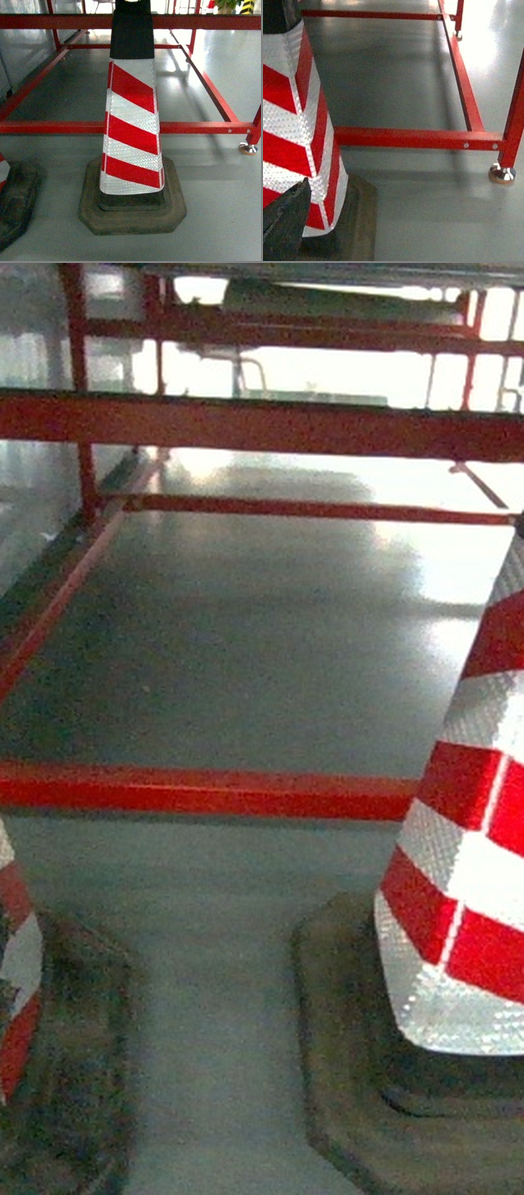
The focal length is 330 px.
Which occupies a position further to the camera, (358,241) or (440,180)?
(440,180)

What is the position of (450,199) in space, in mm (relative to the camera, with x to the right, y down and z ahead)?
(154, 188, 910)

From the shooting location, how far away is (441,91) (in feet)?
4.678

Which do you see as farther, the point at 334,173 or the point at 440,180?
the point at 440,180

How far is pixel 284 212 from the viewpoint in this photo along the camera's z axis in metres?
0.088

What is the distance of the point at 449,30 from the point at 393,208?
1.124 m

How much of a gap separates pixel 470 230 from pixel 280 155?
49.6 cm

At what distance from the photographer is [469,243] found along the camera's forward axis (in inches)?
31.41

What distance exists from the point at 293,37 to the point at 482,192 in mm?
657

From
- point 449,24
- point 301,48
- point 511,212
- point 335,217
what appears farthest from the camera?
point 449,24

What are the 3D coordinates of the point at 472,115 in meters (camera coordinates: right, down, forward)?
(0.240, -0.046, 1.004)

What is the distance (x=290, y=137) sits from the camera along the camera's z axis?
58.1 cm

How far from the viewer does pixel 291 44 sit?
1.733 feet

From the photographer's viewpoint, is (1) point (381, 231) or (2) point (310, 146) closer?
(2) point (310, 146)

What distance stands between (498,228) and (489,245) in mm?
59

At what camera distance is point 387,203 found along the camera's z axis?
35.27 inches

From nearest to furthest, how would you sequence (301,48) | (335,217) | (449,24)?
(301,48)
(335,217)
(449,24)

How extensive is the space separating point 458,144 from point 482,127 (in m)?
0.103

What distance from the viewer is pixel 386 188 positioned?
3.098 feet

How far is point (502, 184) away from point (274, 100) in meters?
0.683

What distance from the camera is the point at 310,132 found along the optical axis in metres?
0.593

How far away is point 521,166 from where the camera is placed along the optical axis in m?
1.022

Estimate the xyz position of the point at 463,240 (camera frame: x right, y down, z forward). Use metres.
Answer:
(0.168, 0.263, 0.802)
